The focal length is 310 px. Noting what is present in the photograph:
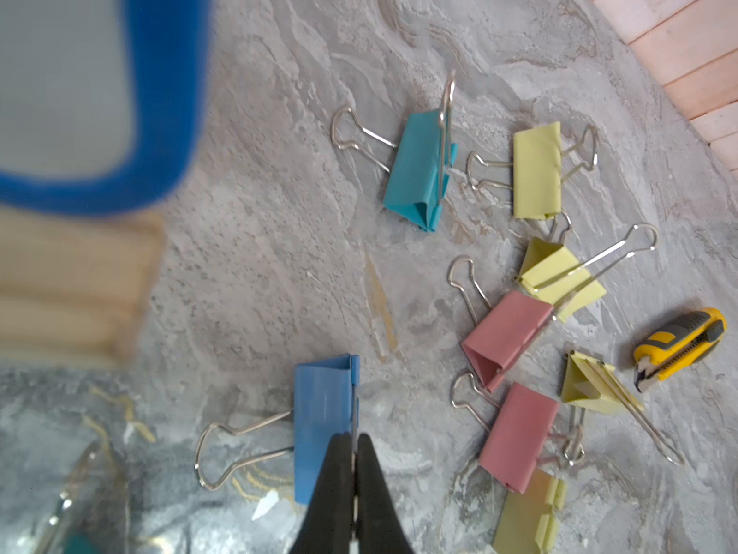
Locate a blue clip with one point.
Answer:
(323,428)

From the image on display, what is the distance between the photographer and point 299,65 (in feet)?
0.464

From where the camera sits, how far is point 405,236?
6.51 inches

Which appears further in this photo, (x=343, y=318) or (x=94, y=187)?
(x=343, y=318)

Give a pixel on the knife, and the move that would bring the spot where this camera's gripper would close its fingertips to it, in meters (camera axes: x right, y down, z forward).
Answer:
(680,344), offset (0.262, 0.002, 0.175)

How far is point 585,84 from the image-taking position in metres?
0.250

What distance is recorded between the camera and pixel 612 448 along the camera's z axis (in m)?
0.252

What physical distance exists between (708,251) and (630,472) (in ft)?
0.782

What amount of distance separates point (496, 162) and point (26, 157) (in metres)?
0.221

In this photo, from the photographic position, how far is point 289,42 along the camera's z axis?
0.140 m

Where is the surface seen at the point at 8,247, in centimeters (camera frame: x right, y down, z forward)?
(-11.8, -0.9, 9.5)

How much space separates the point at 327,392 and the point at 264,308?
4.3 centimetres

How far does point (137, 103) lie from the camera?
0.112m

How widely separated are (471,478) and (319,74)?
0.219m

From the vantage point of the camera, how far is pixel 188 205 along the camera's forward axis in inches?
4.68

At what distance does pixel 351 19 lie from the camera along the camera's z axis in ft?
0.507

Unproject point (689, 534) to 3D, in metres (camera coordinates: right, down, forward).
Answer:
(0.294, 0.221, 0.304)

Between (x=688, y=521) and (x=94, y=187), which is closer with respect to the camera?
(x=94, y=187)

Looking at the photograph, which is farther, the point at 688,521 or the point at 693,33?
the point at 688,521
